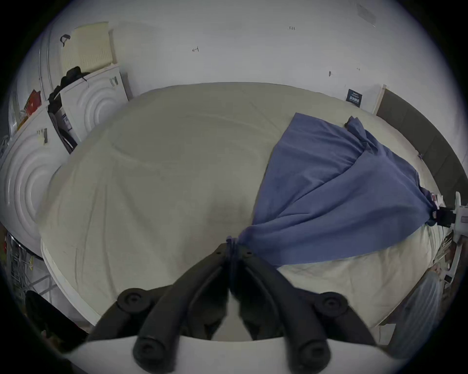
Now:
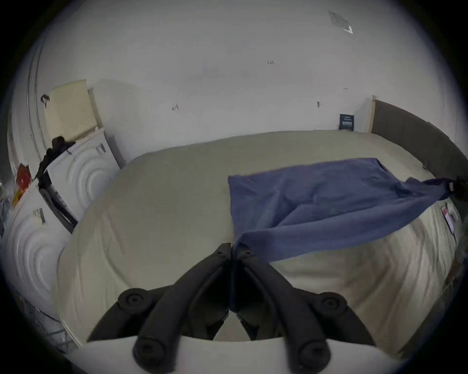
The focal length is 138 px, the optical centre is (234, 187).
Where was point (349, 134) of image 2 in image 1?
[353, 106]
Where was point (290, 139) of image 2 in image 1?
[298, 91]
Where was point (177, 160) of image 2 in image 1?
[191, 89]
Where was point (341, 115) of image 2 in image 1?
[350, 91]
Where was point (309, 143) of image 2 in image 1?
[315, 97]
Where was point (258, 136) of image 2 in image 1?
[269, 85]
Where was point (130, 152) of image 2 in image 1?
[141, 86]
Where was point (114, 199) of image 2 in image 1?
[124, 115]
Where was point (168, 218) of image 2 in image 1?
[183, 113]
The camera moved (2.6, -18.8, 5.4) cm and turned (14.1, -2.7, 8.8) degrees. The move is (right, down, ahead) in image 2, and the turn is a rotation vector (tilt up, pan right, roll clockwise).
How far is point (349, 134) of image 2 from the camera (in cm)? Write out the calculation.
Match in image 1: (353, 106)
Lens distortion: too large to triangulate
Depth ≈ 70.9 cm
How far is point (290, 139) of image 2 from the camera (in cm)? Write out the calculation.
Match in image 1: (298, 91)
Lens distortion: too large to triangulate
Depth ≈ 69.1 cm
